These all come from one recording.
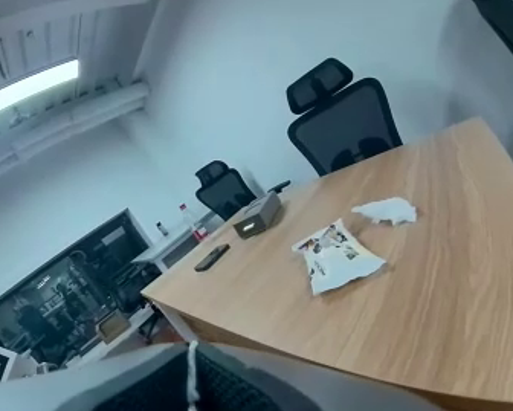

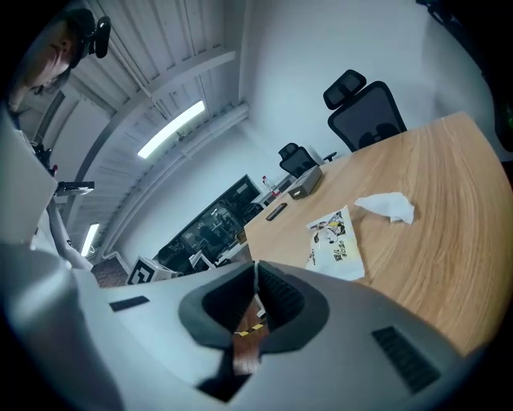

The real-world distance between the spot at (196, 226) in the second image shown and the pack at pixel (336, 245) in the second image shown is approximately 331.6 cm.
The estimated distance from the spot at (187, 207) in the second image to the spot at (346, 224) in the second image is 327.7 cm.
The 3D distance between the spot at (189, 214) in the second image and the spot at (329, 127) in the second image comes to 333.1 cm.
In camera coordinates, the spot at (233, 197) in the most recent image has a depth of 307.8 cm.
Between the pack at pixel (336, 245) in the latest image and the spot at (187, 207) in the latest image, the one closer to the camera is the pack at pixel (336, 245) in the latest image.
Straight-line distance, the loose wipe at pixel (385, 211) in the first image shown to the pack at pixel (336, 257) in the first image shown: 14.9 cm.
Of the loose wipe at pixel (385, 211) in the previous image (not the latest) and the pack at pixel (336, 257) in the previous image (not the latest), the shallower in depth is the pack.
